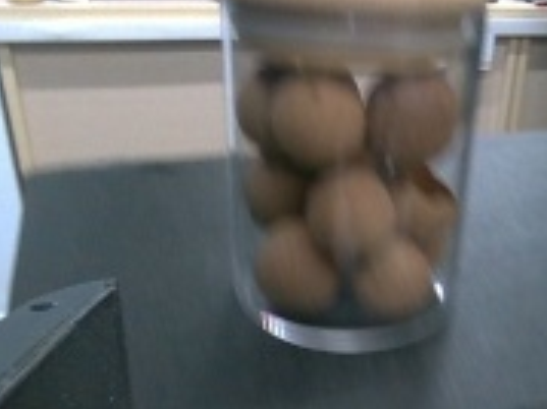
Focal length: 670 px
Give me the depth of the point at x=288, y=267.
It's about 7.2 inches away.
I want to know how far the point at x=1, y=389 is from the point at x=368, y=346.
~5.2 inches
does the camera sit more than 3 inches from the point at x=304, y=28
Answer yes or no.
Yes
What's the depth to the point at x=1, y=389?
Close to 2.7 inches.
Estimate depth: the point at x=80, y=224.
Its depth is about 10.4 inches.
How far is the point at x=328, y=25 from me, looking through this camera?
I'd say 6.4 inches.
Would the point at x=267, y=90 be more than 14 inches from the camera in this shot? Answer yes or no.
No
